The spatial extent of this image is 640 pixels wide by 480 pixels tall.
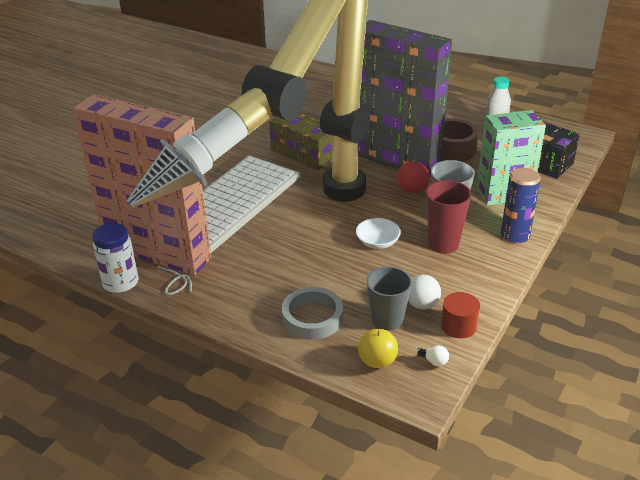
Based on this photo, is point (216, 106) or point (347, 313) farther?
point (216, 106)

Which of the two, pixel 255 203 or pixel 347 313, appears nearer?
pixel 347 313

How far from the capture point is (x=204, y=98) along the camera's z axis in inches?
74.78

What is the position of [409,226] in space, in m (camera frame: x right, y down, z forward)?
(0.167, -0.025, 1.483)

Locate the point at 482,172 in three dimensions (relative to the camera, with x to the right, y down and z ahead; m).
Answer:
(0.313, -0.130, 1.532)

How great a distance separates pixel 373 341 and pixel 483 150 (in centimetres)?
52.0

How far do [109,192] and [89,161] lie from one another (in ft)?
0.203

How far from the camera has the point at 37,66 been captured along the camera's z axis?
2054mm

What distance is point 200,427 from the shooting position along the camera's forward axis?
1940 millimetres

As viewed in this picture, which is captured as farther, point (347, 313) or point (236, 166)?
point (236, 166)

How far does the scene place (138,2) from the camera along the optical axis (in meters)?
3.124

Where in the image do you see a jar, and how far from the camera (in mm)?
(115, 257), 1295 mm

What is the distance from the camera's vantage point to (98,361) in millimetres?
2121

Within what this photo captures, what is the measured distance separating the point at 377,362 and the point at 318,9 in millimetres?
540

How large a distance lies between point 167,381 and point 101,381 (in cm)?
17.2

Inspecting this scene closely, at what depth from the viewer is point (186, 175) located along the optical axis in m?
1.084

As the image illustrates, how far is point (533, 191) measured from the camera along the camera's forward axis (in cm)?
136.4

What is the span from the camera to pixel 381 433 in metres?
1.917
